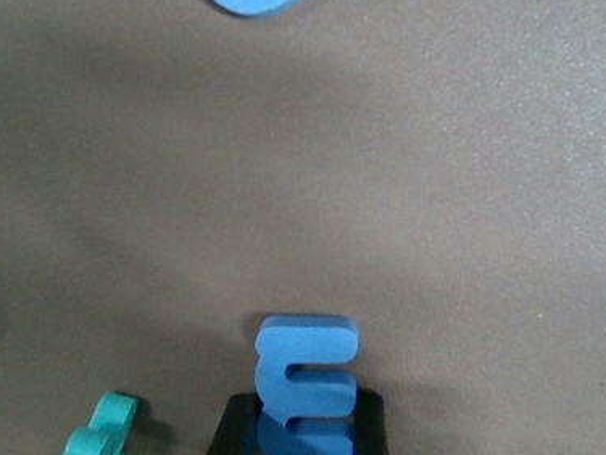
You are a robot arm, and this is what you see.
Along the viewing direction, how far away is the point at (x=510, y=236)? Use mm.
It's about 145 millimeters away.
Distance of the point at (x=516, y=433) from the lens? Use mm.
Depth: 155 millimeters.
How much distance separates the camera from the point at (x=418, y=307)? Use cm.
Estimated at 15.1 centimeters.
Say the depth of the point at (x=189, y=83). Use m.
The camera is 0.146 meters from the point at (x=189, y=83).
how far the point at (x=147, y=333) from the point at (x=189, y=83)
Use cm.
roughly 6.3 centimeters
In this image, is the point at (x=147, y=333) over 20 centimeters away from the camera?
no
